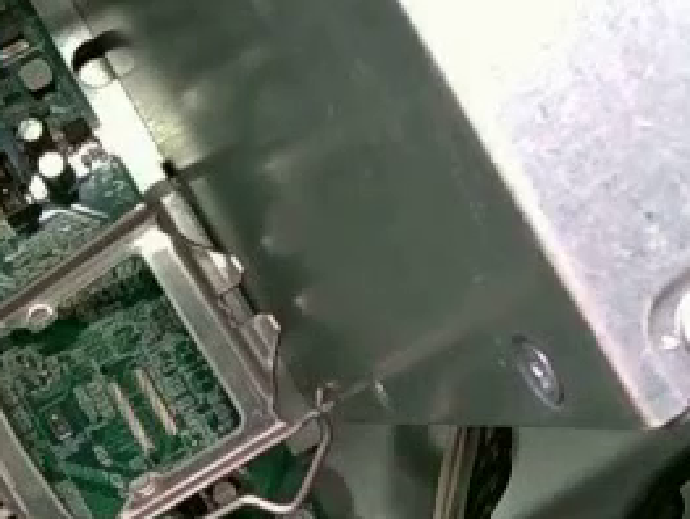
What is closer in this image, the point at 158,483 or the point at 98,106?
the point at 158,483

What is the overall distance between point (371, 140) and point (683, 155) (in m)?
0.028

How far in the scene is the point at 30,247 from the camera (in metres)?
0.201

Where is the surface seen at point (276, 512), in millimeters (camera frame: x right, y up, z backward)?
(-13, -50, -200)

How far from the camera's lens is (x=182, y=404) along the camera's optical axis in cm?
20.2

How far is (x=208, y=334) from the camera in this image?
7.09 inches

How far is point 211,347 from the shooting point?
0.180 metres

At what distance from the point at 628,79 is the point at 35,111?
156 millimetres

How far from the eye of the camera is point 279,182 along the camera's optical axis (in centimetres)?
12.9

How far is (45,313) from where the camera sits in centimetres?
18.6

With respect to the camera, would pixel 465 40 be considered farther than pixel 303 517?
No

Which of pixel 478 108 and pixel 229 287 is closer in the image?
pixel 478 108

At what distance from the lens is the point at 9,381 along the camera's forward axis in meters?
0.197

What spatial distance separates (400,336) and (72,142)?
0.367 feet

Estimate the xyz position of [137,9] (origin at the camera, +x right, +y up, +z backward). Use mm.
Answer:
(-31, 37, -156)

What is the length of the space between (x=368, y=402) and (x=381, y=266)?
0.161 feet

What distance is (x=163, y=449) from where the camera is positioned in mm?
200

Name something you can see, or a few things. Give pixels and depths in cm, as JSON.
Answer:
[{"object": "grey power-supply box", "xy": [644, 14], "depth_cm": 7.2}]
